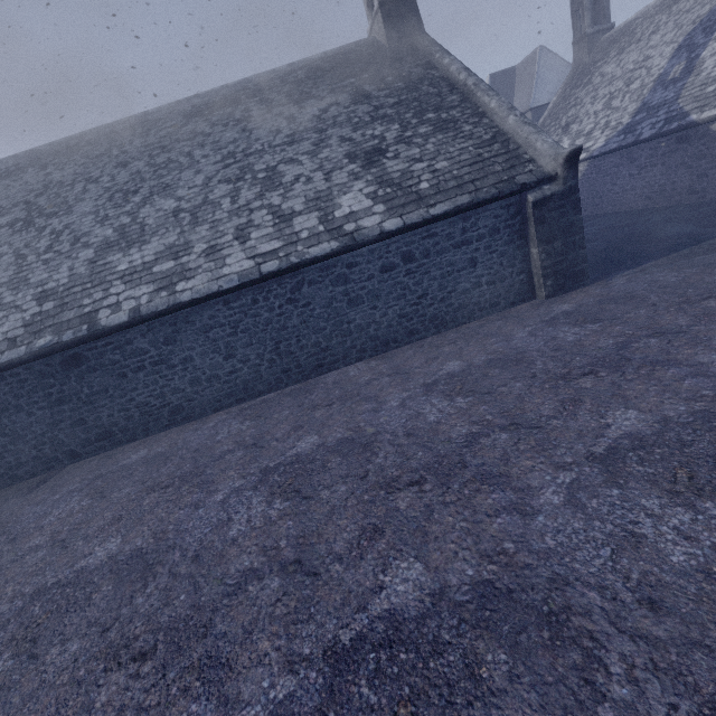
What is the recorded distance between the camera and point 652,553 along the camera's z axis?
2932 mm

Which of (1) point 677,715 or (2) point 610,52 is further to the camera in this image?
(2) point 610,52

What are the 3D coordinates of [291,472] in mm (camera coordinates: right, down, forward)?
(-1053, 1814, 5664)

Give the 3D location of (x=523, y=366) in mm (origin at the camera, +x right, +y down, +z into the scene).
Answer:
(2974, 151, 6453)

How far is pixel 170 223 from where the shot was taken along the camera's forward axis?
9.56 m

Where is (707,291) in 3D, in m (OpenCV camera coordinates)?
(6.71, -1.28, 6.87)

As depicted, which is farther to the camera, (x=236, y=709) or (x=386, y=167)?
(x=386, y=167)

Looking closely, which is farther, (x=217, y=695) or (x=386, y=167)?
(x=386, y=167)

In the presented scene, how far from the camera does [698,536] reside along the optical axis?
294 centimetres

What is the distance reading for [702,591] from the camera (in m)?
2.59

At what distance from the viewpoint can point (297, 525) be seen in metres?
4.54

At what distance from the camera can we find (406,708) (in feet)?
8.23

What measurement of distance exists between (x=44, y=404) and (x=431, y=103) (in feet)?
42.9

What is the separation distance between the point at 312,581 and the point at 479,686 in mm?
1789

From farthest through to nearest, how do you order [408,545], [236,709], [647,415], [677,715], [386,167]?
[386,167], [647,415], [408,545], [236,709], [677,715]

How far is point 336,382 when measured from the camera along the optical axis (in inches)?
340

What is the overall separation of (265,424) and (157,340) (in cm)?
351

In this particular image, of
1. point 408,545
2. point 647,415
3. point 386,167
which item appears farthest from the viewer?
point 386,167

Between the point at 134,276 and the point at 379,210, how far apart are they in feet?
20.5

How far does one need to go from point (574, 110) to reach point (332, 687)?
93.5 feet

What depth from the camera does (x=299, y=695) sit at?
9.17ft

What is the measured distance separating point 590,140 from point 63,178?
23.2 m

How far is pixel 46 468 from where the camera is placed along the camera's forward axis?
360 inches
